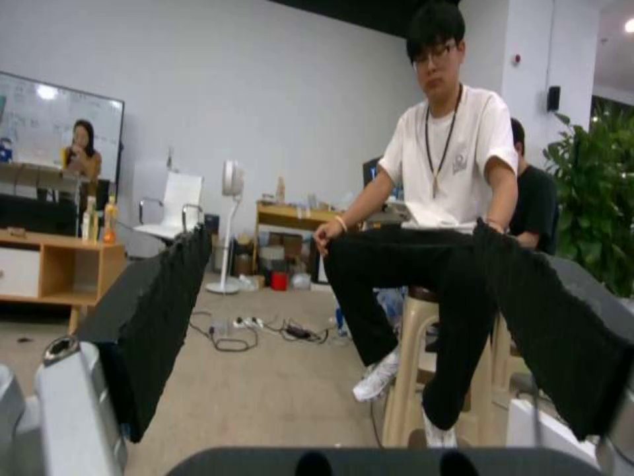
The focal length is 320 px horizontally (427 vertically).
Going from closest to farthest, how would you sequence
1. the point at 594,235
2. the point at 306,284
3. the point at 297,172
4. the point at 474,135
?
the point at 474,135 < the point at 594,235 < the point at 306,284 < the point at 297,172

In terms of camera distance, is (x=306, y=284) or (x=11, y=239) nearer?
(x=11, y=239)

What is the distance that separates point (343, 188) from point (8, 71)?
4.76 m

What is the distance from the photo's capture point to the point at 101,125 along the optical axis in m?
4.37

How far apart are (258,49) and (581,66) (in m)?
4.33

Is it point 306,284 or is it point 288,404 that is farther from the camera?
point 306,284

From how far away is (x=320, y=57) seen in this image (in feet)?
17.21

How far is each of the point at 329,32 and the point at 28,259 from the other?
4768 millimetres

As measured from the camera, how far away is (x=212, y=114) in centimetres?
486.9

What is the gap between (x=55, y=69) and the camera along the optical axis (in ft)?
14.41

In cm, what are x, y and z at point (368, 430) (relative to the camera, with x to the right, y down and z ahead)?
(19.1, 58.1, 128.7)

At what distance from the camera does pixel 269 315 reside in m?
2.69

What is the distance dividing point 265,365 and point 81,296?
107.8 cm

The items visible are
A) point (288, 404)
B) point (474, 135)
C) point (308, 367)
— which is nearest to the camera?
point (474, 135)

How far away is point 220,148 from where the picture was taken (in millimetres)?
4885

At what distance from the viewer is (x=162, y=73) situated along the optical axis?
4.71m

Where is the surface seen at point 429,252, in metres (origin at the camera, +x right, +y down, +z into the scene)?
(0.376, 0.038, 1.109)

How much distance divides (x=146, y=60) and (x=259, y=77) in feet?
5.35

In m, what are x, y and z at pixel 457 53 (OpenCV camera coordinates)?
(0.496, -0.499, 1.160)

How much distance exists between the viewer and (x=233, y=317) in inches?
97.18

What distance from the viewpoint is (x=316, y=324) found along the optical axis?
2.63 metres

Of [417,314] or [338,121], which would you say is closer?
[417,314]

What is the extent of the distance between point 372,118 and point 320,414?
463.9 cm
